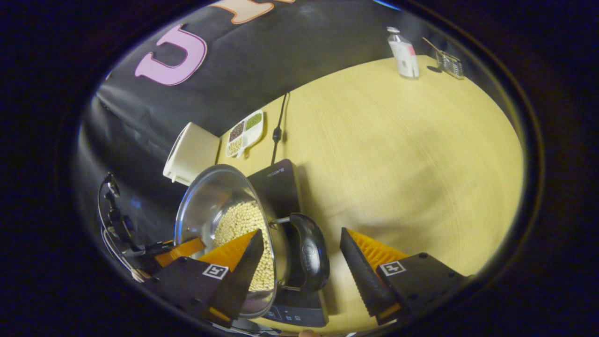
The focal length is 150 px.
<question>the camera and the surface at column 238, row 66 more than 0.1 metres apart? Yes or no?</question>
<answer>Yes.</answer>
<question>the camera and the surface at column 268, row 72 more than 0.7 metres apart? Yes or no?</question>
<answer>No.</answer>
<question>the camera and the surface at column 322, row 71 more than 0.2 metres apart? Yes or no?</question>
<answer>Yes.</answer>
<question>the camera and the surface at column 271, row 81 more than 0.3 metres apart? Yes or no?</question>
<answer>Yes.</answer>
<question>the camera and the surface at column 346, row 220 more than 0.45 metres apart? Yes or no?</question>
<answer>No.</answer>
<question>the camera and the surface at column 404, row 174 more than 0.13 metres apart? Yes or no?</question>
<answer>Yes.</answer>
